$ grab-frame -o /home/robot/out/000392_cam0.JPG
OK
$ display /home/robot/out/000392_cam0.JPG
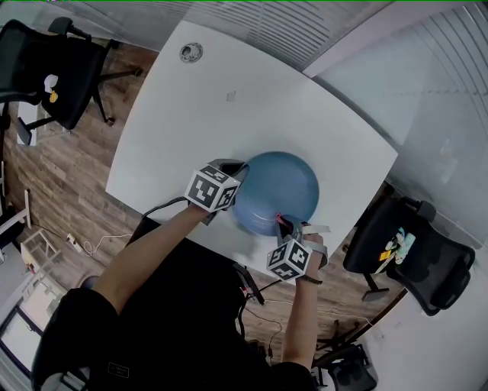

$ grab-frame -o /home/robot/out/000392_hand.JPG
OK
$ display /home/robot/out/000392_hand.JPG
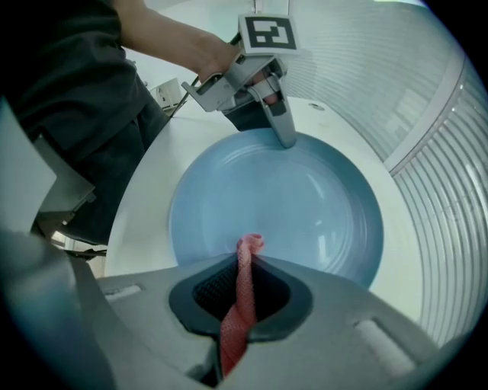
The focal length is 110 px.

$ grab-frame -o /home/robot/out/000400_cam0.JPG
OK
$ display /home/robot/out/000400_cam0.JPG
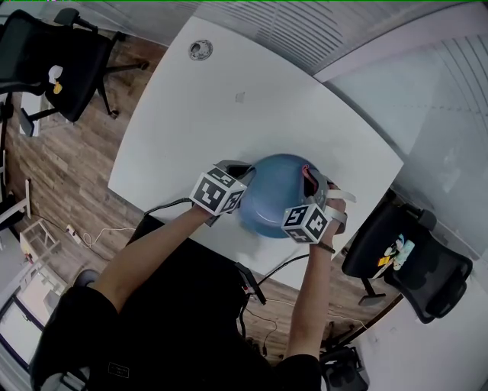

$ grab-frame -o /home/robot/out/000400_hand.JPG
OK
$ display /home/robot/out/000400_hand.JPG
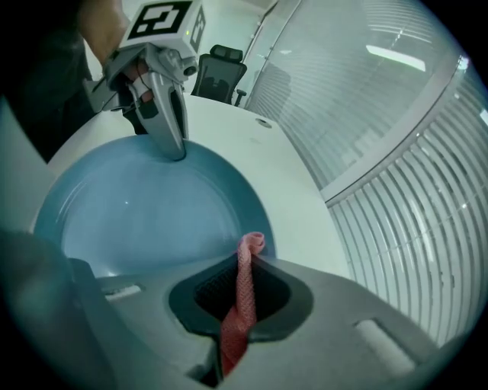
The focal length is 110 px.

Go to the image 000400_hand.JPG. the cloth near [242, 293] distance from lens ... 75 mm
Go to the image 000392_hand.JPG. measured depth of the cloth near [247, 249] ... 104 mm
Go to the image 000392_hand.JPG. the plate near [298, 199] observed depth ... 139 mm
